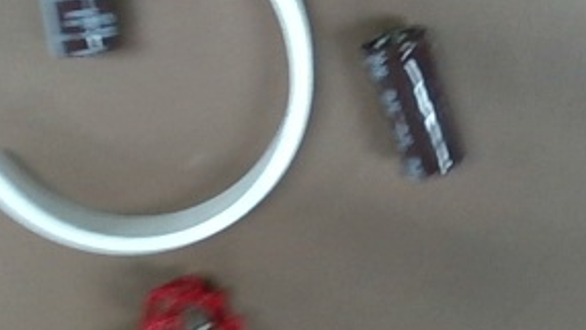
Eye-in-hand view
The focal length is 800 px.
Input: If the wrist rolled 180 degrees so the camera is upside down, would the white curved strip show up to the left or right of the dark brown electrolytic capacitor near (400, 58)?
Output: right
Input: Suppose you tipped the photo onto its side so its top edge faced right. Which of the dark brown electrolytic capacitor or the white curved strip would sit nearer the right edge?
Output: the dark brown electrolytic capacitor
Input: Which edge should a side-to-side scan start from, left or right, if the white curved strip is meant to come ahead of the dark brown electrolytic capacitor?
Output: left
